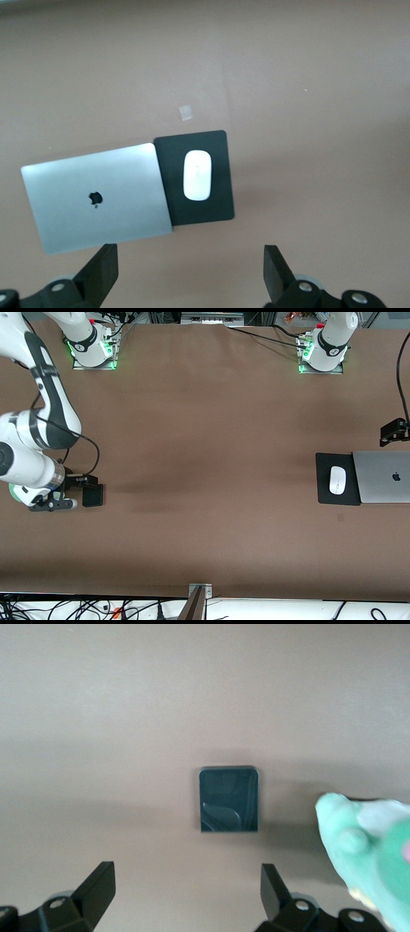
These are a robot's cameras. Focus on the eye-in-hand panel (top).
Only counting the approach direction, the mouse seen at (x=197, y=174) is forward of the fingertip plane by 38.7 centimeters.
